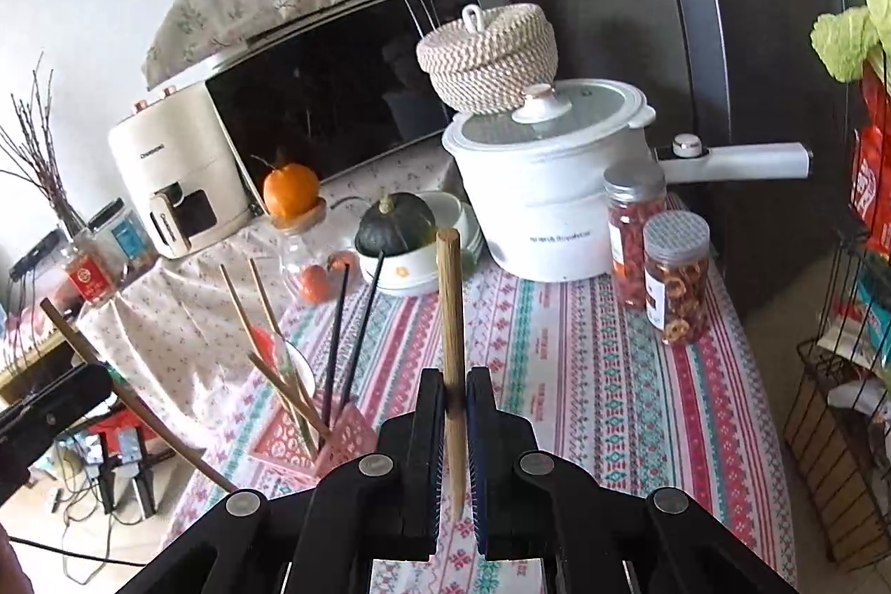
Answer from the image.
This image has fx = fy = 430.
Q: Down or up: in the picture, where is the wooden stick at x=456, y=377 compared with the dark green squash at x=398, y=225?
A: Down.
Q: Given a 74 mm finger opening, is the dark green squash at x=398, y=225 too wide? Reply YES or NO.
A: YES.
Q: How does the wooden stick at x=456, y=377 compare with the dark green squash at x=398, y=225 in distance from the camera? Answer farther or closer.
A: Closer.
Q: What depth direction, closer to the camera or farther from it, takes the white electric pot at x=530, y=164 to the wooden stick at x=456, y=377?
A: Closer.
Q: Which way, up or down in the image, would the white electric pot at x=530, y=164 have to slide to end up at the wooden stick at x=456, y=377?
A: Down.
